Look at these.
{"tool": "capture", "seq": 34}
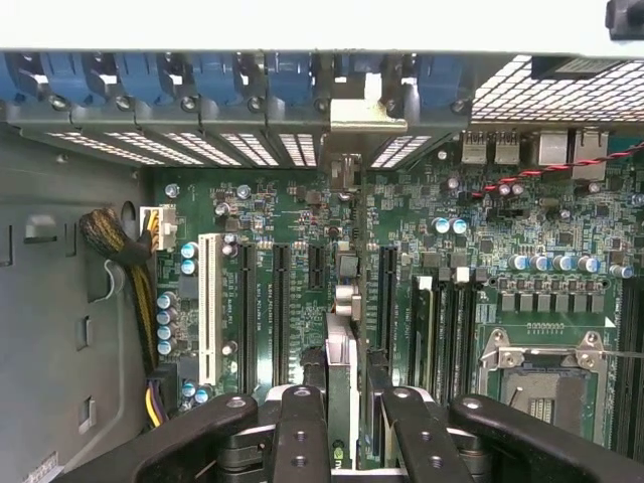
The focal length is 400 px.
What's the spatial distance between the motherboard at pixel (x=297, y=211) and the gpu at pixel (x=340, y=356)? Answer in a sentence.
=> The distance of the motherboard at pixel (x=297, y=211) from the gpu at pixel (x=340, y=356) is about 0.111m.
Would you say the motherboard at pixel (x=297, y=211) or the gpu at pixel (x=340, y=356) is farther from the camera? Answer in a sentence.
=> Of the motherboard at pixel (x=297, y=211) and the gpu at pixel (x=340, y=356), the more distant from the viewpoint is the motherboard.
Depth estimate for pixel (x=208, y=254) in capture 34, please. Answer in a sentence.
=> The estimated depth of pixel (x=208, y=254) in capture 34 from the camera is 0.223m.
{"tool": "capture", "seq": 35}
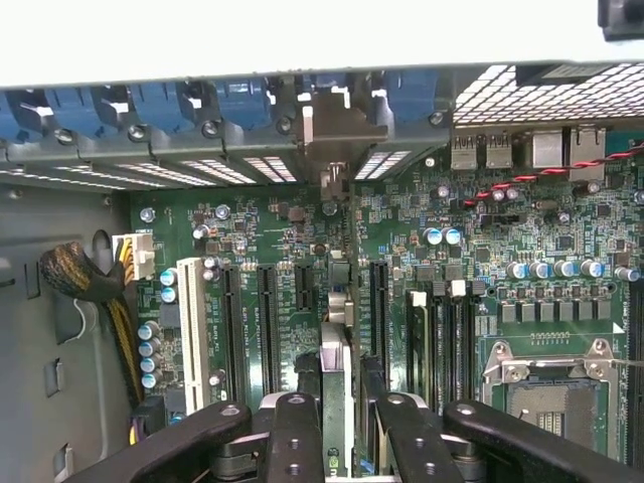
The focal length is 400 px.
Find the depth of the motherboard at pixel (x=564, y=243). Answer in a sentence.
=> From where the picture was taken, the motherboard at pixel (x=564, y=243) is about 0.217m away.
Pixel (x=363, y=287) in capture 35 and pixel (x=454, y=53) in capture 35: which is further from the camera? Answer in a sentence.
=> Given pixel (x=363, y=287) in capture 35 and pixel (x=454, y=53) in capture 35, the farther one from the lens is pixel (x=363, y=287) in capture 35.
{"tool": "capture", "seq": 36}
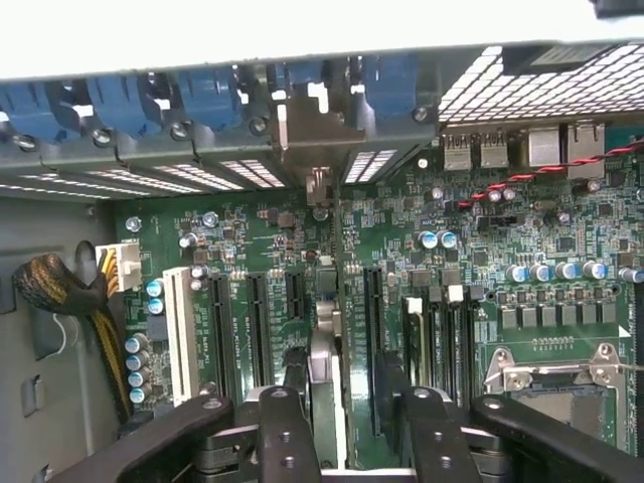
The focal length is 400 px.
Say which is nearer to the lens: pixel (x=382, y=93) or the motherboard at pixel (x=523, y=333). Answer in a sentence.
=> Between pixel (x=382, y=93) and the motherboard at pixel (x=523, y=333), the one closer to the camera is pixel (x=382, y=93).
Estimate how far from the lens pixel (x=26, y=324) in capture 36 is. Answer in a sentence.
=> The camera is separated from pixel (x=26, y=324) in capture 36 by 0.158m.
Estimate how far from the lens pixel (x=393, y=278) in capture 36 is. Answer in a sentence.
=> Pixel (x=393, y=278) in capture 36 is at a depth of 0.210m.
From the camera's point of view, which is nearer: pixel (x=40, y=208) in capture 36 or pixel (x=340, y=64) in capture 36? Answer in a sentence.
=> Of pixel (x=40, y=208) in capture 36 and pixel (x=340, y=64) in capture 36, nearest the camera position is pixel (x=340, y=64) in capture 36.
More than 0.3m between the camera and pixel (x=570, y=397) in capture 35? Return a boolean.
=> false
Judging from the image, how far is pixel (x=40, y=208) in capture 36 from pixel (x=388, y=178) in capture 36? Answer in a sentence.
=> A string stretched from pixel (x=40, y=208) in capture 36 to pixel (x=388, y=178) in capture 36 would measure 0.161m.
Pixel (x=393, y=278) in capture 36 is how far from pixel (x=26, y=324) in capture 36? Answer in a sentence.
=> The estimated distance from pixel (x=393, y=278) in capture 36 to pixel (x=26, y=324) in capture 36 is 0.166m.
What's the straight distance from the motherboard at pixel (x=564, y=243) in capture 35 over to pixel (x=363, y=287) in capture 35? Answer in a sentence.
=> The estimated distance from pixel (x=363, y=287) in capture 35 to the motherboard at pixel (x=564, y=243) in capture 35 is 0.113m.
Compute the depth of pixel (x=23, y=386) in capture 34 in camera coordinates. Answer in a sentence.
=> Pixel (x=23, y=386) in capture 34 has a depth from the camera of 0.144m.
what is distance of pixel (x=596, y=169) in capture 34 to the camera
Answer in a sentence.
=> Along the camera's viewing axis, pixel (x=596, y=169) in capture 34 is 0.199m out.
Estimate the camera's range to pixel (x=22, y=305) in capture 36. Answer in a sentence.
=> The distance from the camera to pixel (x=22, y=305) in capture 36 is 0.156m.
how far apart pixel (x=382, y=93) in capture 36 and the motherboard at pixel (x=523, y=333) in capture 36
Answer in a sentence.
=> In the real scene, pixel (x=382, y=93) in capture 36 and the motherboard at pixel (x=523, y=333) in capture 36 are separated by 0.175m, point to point.
